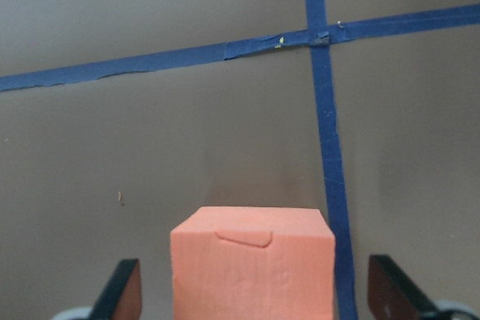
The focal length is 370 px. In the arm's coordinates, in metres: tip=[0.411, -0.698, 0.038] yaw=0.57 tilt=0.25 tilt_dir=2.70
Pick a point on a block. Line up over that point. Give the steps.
Block: at (253, 272)
Where the gripper would land: (251, 265)
Gap right in the image ≈ 0.003 m
Gap up in the image ≈ 0.004 m
Image right, in the arm's axes = (cos(yaw), sin(yaw)) = (cos(0.57), sin(0.57)) = (0.842, 0.540)
Image up, in the arm's axes = (-sin(yaw), cos(yaw)) = (-0.540, 0.842)
Move = gap right * image right + gap up * image up = 0.003 * (0.842, 0.540) + 0.004 * (-0.540, 0.842) = (0.000, 0.005) m
Target = tip + move = (0.411, -0.698) + (0.000, 0.005) = (0.411, -0.693) m
Distance to move = sqrt(0.000^2 + 0.005^2) = 0.005 m
Lined up before the move (within 0.02 m)? 0.005 < 0.02, so yes
